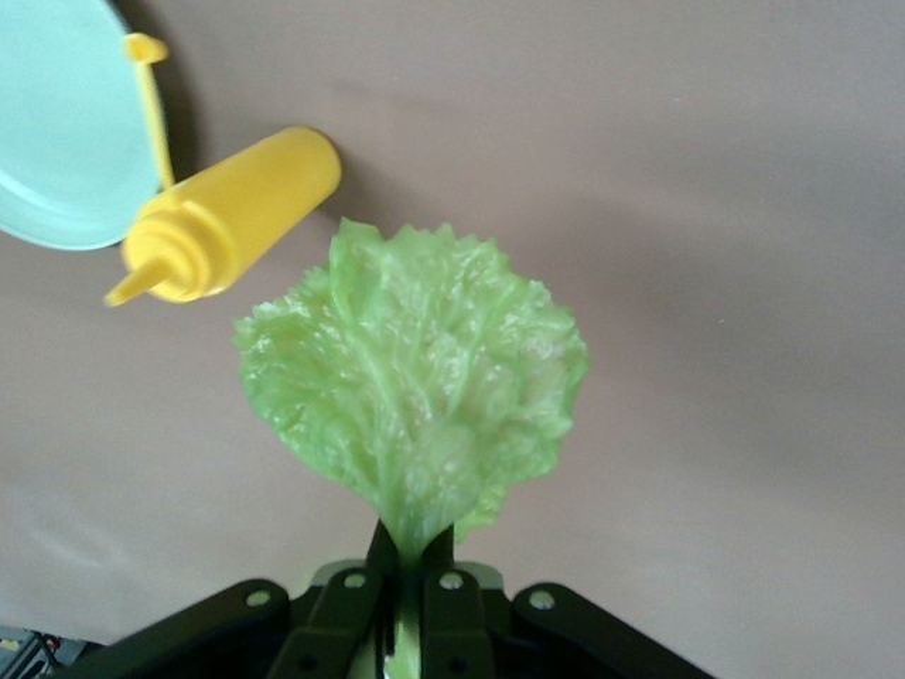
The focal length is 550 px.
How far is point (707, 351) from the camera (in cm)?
37.3
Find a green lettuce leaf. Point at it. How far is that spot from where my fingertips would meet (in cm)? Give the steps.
Where the fingertips would meet: at (420, 541), depth ≈ 16.4 cm
Green lettuce leaf: at (419, 371), depth ≈ 14.4 cm
Ahead = object depth − fingertip depth = 14.4 − 16.4 = -2.0 cm
Right of the fingertips ≈ 0.1 cm
Down from the fingertips ≈ -5.2 cm
Distance = √(ahead² + right² + down²) = √((-2.0)² + 0.1² + (-5.2)²) = 5.6 cm
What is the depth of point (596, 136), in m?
0.31
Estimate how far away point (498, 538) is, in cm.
51.5
